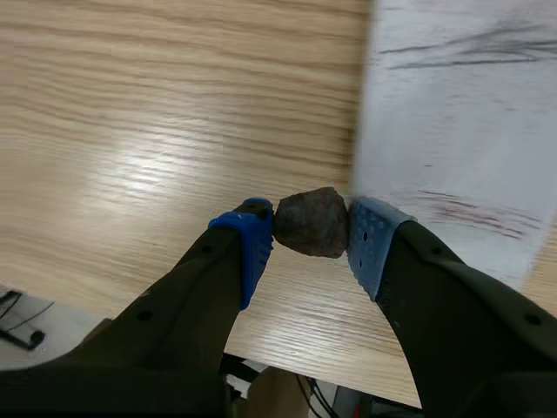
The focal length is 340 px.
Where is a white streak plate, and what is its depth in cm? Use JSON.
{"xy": [462, 131], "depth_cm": 9.4}
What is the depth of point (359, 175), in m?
0.109
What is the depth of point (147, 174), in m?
0.151
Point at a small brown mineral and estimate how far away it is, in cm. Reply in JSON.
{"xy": [311, 219], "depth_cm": 12.8}
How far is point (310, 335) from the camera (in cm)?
17.5
